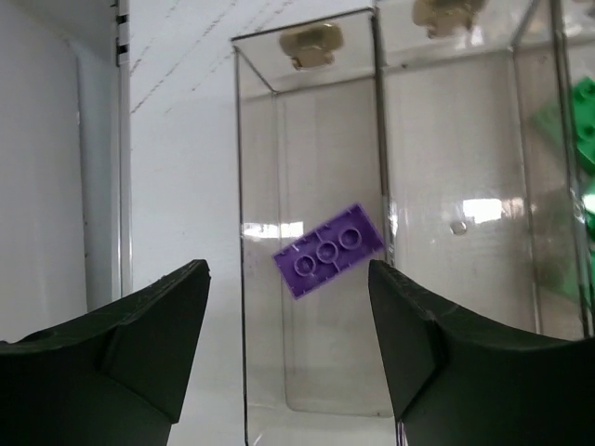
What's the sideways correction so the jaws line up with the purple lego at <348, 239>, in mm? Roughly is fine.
right 34

